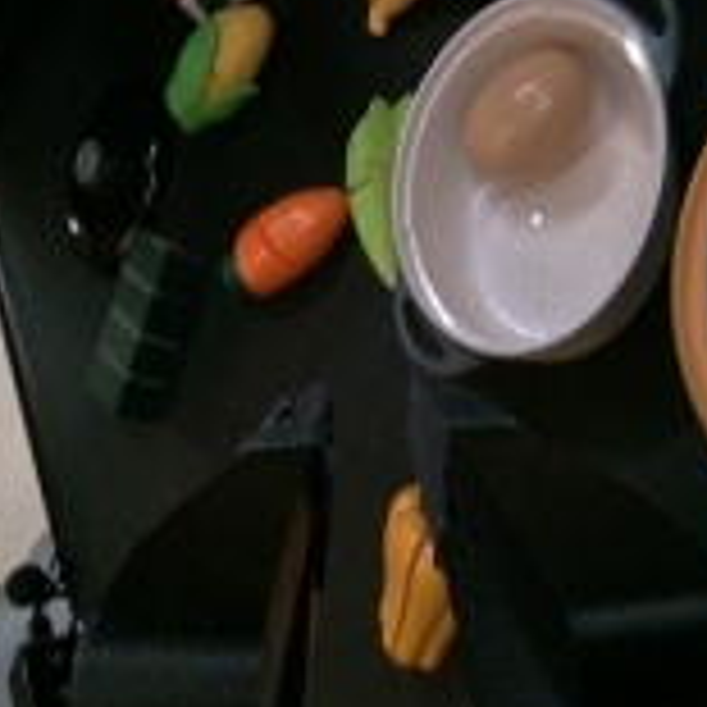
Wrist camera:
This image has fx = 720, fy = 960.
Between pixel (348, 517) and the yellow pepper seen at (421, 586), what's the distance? approx. 6.3 cm
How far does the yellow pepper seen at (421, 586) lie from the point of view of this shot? approx. 33.1 cm
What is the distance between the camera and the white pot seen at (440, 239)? approx. 34.2 cm
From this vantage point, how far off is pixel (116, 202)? approx. 53.3 cm
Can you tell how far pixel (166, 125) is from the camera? approx. 53.0 cm
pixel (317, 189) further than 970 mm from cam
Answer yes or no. no
